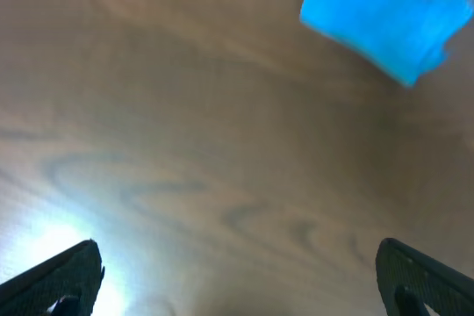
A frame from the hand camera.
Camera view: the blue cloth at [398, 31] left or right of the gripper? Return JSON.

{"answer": "right"}

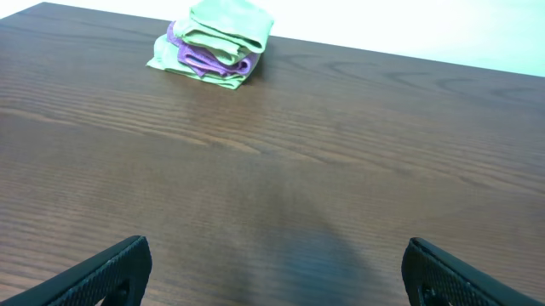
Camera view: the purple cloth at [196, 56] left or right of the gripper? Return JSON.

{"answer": "left"}

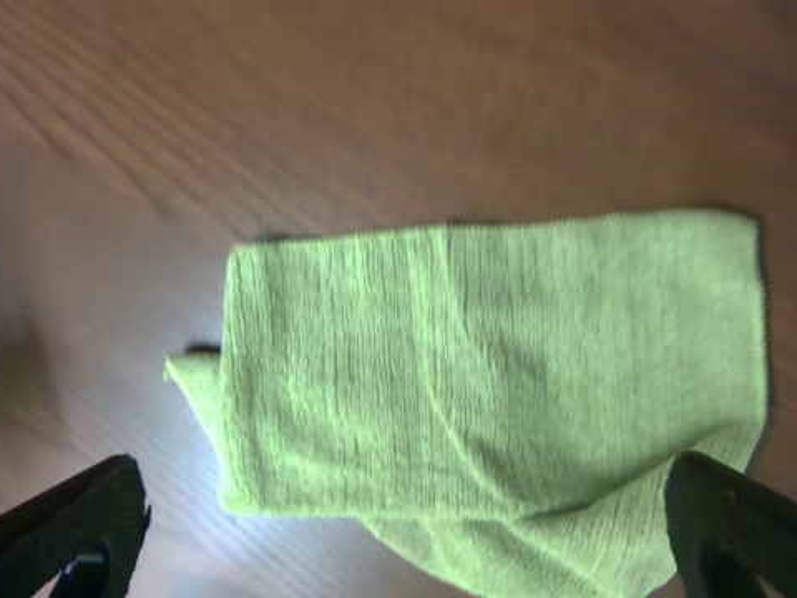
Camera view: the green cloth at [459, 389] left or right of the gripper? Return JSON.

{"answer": "right"}

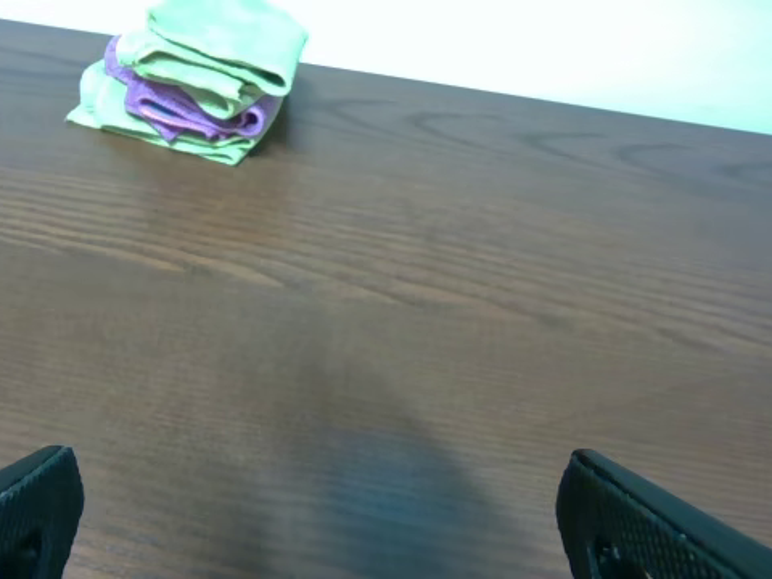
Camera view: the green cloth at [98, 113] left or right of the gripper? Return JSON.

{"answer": "left"}

